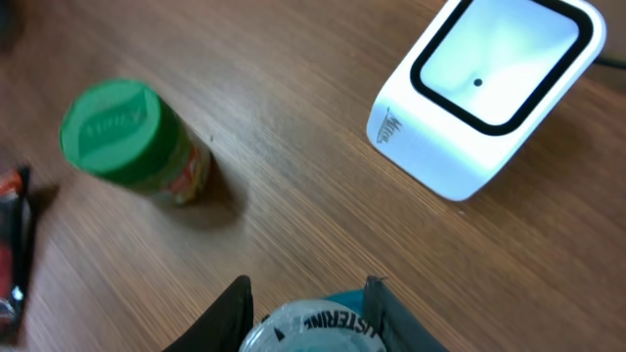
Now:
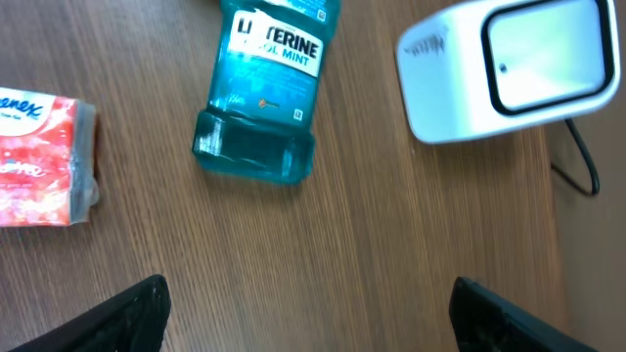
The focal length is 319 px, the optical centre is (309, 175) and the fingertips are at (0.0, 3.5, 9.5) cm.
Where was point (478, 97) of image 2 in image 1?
[464, 138]
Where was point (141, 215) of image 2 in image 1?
out of view
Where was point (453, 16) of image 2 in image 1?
[383, 95]
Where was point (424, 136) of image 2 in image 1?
[458, 196]
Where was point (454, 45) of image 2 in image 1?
[404, 114]
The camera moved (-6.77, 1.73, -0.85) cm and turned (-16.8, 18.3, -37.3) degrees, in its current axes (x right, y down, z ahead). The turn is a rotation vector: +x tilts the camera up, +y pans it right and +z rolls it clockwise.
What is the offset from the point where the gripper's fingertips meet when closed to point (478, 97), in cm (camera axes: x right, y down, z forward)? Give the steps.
Match in image 1: (464, 138)
Lens distortion: small
With the camera's turn undone = (464, 138) rotated by (16.8, -18.3, 37.3) degrees = (380, 119)
Shift in x = 380 - 478 = -98 px
Pixels from centre = 380 - 309 = 71 px
Depth = (focal length * move right - pixels from centre * move ahead) / shift = (319 * (-6.77) - 71 * (-0.85)) / (-98) = (-2159.63 - (-60.35)) / (-98) = -2099.28 / (-98) = 21.4 cm
Right of the camera: about 11.5 cm
Down from the camera: about -5.3 cm
Offset = (right, down, depth) - fingertips = (11.5, -5.3, 21.4) - (0.0, 3.5, 9.5) = (11.5, -8.8, 11.9) cm
Would closing now pinch that exact spot? no
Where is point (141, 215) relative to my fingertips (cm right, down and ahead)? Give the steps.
Match in image 1: out of view, so can't triangulate
Estimated depth: about 20.4 cm
Right of the camera: about -10.9 cm
Down from the camera: about 2.6 cm
Offset = (right, down, depth) - fingertips = (-10.9, 2.6, 20.4) - (0.0, 3.5, 9.5) = (-10.9, -0.9, 10.9) cm
Would closing now pinch that exact spot? no
